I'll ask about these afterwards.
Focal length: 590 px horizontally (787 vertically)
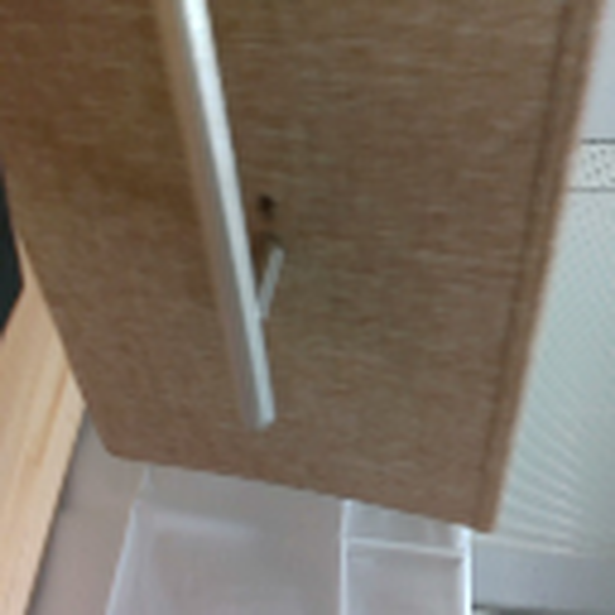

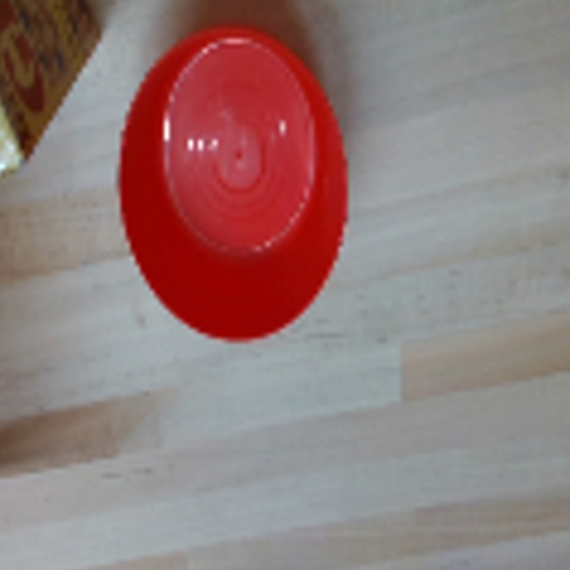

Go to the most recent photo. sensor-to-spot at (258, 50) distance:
0.33 metres
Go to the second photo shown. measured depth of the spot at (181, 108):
0.34 metres
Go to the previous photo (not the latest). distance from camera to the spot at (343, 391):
0.24 metres
